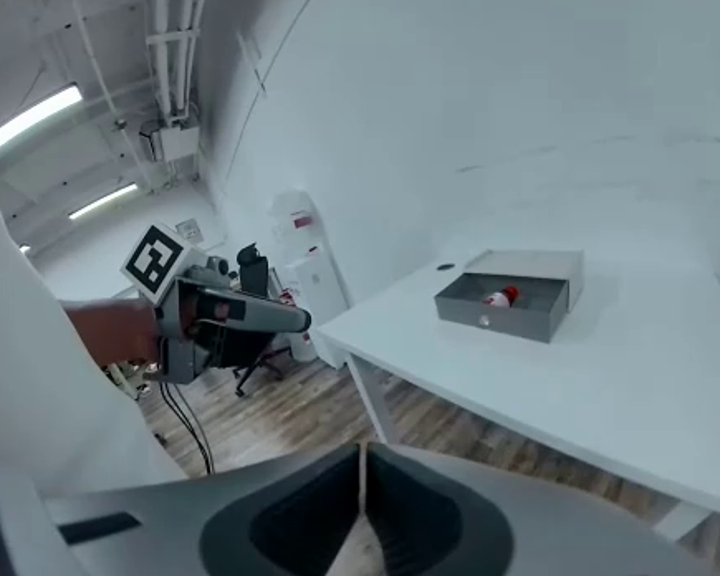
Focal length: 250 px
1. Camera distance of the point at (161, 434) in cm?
146.6 centimeters
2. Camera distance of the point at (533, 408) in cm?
23.1 centimeters
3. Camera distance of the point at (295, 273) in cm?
149.9 centimeters
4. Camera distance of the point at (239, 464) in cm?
108.0 centimeters
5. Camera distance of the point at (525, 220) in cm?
63.3 centimeters
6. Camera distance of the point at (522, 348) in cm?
32.9 centimeters
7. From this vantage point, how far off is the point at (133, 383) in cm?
238.9 centimeters
